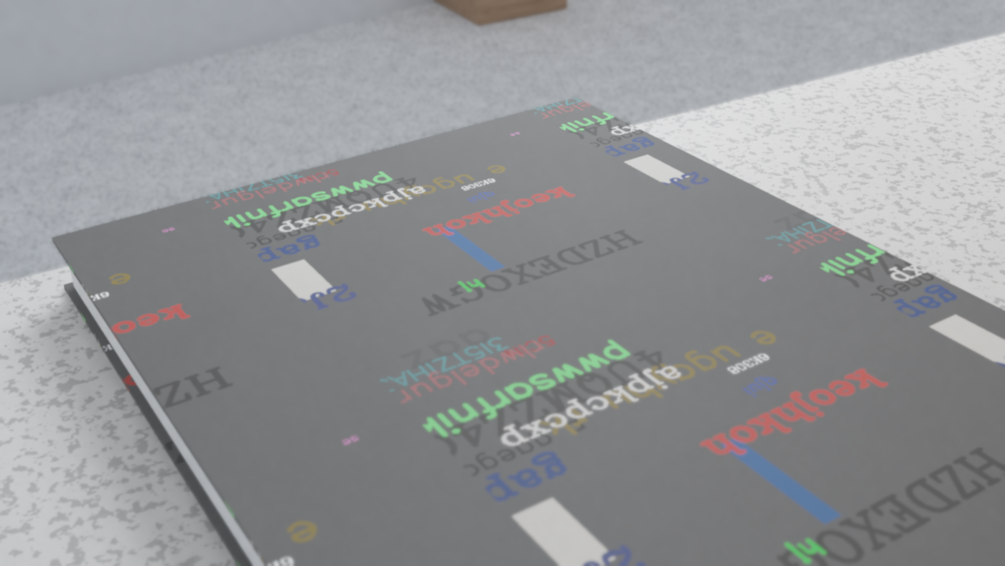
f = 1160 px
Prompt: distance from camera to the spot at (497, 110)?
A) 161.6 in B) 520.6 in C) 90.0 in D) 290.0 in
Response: C)

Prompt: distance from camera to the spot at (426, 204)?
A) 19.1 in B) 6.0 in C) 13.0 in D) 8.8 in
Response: D)

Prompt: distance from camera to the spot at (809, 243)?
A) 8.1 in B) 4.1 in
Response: A)

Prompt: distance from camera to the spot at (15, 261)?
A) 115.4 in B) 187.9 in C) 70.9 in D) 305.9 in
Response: C)

